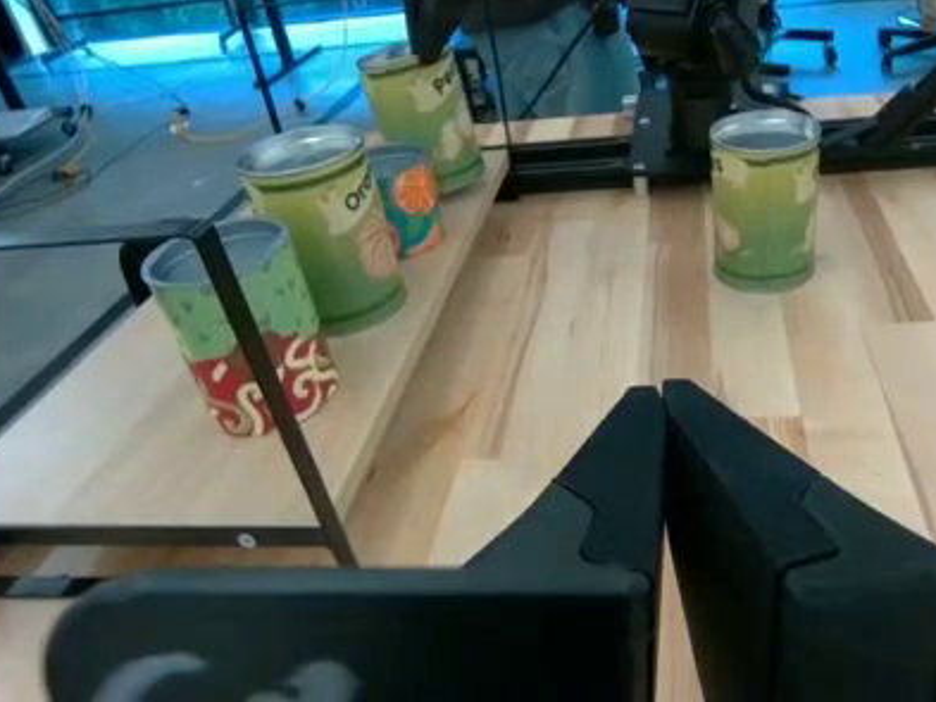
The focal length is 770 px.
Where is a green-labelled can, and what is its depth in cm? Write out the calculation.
Pixel: (763, 141)
Edges: (764, 110), (764, 289)
Span in pixels = 289 - 110 = 179 px
Actual span ~ 11.5 cm
Depth = focal length * actual span / span in pixels = 770 * 11.5 / 179 = 49.5 cm
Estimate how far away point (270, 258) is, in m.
0.342
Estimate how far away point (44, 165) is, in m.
3.186
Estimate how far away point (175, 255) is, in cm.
34.3
